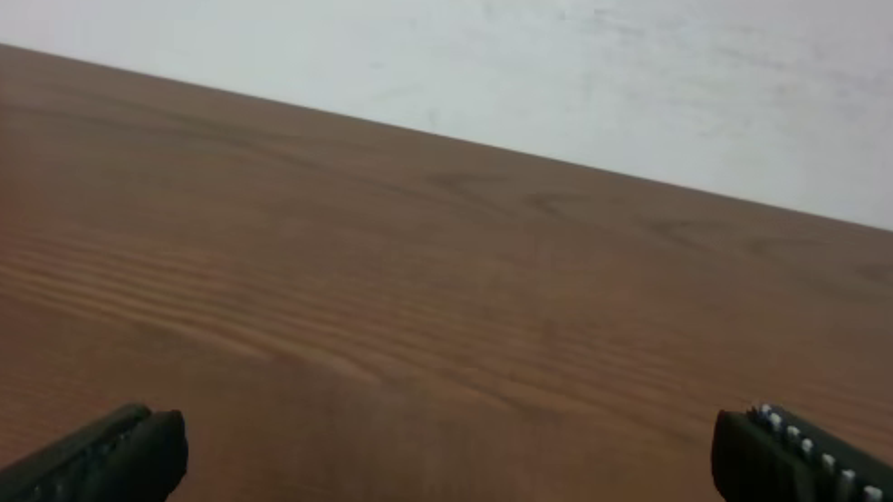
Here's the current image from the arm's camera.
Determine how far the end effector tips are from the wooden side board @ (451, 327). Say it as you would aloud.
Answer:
twenty-nine centimetres
